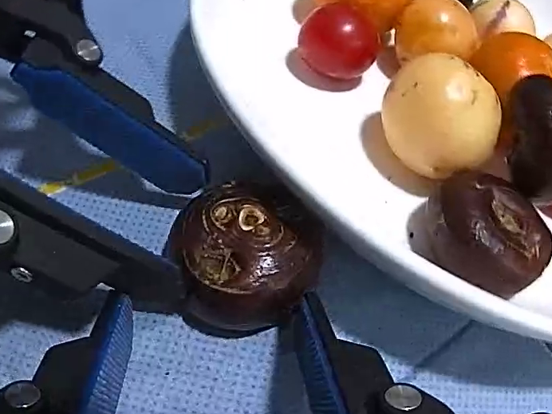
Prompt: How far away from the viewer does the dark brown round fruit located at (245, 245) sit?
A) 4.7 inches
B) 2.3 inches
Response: A) 4.7 inches

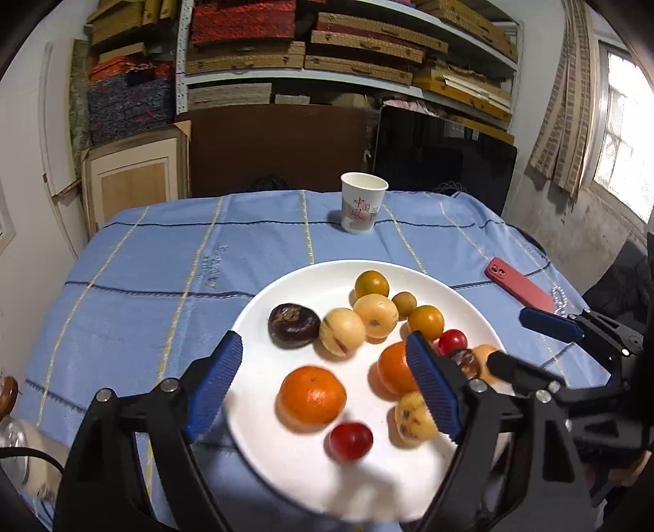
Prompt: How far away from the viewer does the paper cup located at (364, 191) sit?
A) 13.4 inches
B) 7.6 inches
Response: A) 13.4 inches

